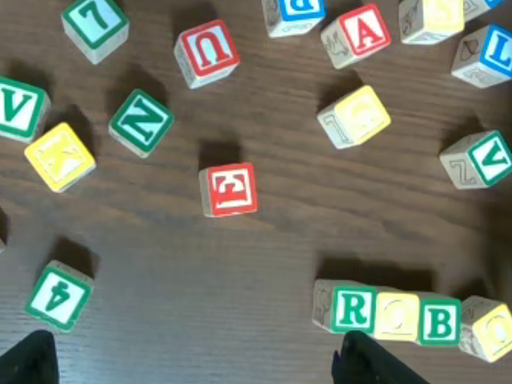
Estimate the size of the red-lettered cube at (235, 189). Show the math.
Physical size ≈ 3.3 cm
Opposite edges: (202, 193), (256, 187)
Size in pixels = sqrt((256 - 202)^2 + (193 - 187)^2) = 54 px
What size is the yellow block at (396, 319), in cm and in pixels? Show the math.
Physical size ≈ 3.2 cm
Opposite edges: (395, 341), (399, 290)
Size in pixels = sqrt((399 - 395)^2 + (341 - 290)^2) = 51 px
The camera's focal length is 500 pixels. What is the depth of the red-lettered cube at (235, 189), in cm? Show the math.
Distance from the camera = focal length * physical size / size in pixels = 500 * 3.3 / 54 = 30.6 cm
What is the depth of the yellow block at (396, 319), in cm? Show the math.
Distance from the camera = focal length * physical size / size in pixels = 500 * 3.2 / 51 = 31.4 cm
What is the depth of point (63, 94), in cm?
32.2
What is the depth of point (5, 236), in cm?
31.2
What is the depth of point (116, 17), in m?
0.30
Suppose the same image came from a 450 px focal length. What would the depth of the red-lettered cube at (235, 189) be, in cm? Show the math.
Distance from the camera = focal length * physical size / size in pixels = 450 * 3.3 / 54 = 27.5 cm
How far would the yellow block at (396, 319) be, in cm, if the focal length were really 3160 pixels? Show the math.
Distance from the camera = focal length * physical size / size in pixels = 3160 * 3.2 / 51 = 198.3 cm
